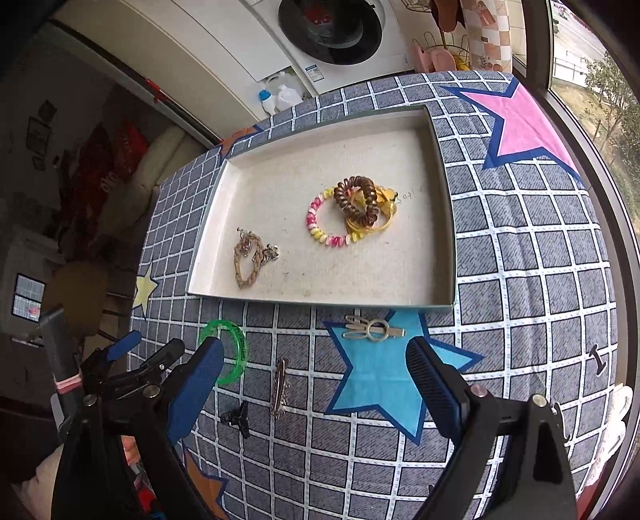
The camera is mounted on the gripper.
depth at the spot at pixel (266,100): 106.3 cm
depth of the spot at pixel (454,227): 15.5 cm
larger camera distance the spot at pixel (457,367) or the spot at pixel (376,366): The spot at pixel (376,366)
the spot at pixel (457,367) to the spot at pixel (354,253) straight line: 13.4 cm
